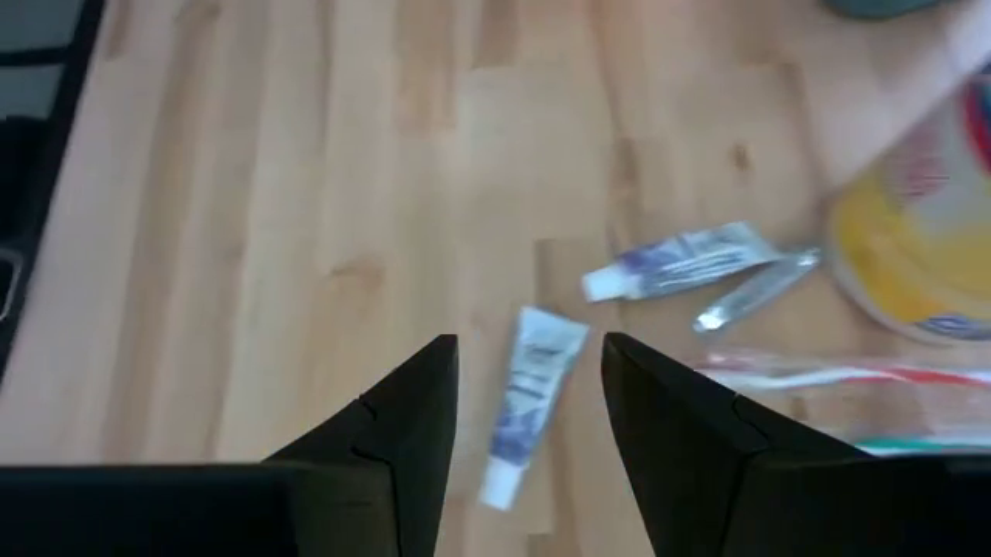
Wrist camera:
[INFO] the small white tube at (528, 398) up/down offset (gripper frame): 0.093 meters down
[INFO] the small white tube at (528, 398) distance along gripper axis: 0.125 meters
